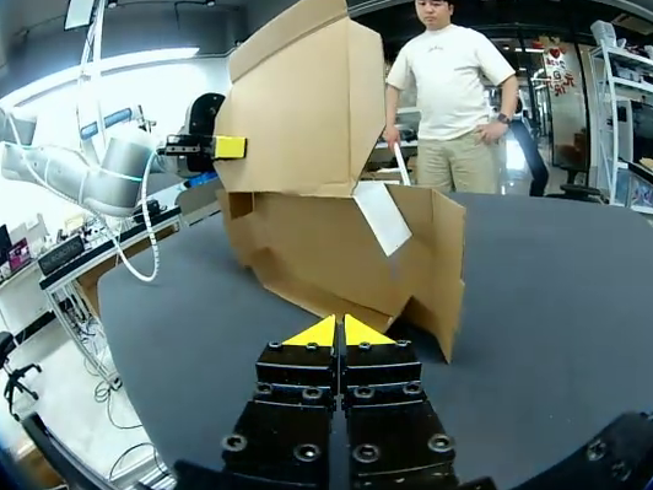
Question: Please give distance of the spot at pixel [263, 292] from the spot at pixel [339, 252].
[A] 0.13 m
[B] 0.06 m
Answer: [A] 0.13 m

Question: is the spot at pixel [247, 386] closer than 0.1 m to the camera
[A] Yes
[B] No
Answer: [B] No

Question: Camera-to-spot at pixel [458, 114] range?
[A] 1.21 m
[B] 0.61 m
[C] 0.86 m
Answer: [C] 0.86 m

